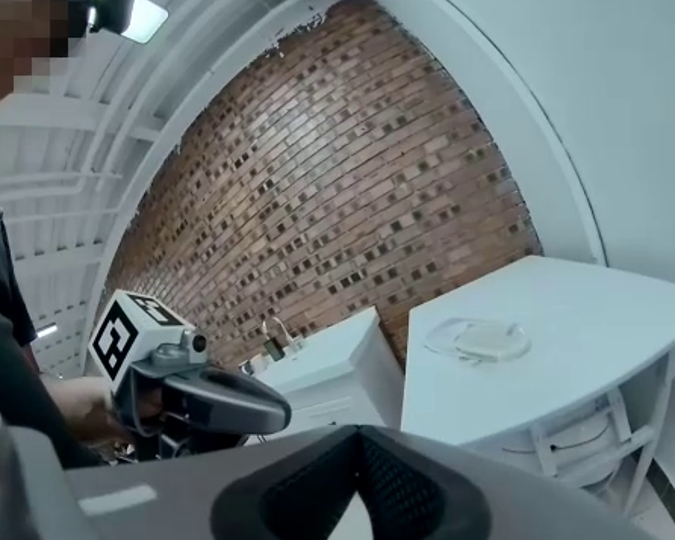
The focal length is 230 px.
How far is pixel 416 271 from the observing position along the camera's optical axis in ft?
3.343

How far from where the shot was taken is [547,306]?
40.1cm

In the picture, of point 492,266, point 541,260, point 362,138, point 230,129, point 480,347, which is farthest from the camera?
point 230,129

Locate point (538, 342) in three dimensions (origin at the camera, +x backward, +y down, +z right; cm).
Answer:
(-31.4, 12.1, 36.9)

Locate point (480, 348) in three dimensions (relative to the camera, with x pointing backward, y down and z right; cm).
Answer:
(-38.9, 15.2, 28.9)

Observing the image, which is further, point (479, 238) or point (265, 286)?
point (265, 286)

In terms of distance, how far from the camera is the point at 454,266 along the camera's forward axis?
0.956m

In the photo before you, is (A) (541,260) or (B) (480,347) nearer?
(B) (480,347)

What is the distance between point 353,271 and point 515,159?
0.864 meters

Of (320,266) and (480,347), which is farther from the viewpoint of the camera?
(320,266)

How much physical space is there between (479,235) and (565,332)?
69.8 cm

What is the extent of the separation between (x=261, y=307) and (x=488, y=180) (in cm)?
136.1

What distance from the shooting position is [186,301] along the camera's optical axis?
1.612 meters

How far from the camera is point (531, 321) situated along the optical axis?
38.7cm

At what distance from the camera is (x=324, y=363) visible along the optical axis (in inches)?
28.46

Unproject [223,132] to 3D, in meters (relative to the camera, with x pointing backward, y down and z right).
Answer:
(-1.278, -0.849, -0.695)

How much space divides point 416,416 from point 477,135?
1.105 metres

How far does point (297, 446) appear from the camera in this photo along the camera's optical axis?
0.251ft

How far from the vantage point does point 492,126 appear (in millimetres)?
773

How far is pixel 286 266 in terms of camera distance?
49.27 inches

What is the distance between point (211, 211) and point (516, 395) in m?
1.653

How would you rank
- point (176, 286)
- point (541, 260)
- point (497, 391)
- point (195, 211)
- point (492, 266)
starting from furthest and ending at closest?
point (176, 286) → point (195, 211) → point (492, 266) → point (541, 260) → point (497, 391)

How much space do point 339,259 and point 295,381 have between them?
0.619 metres
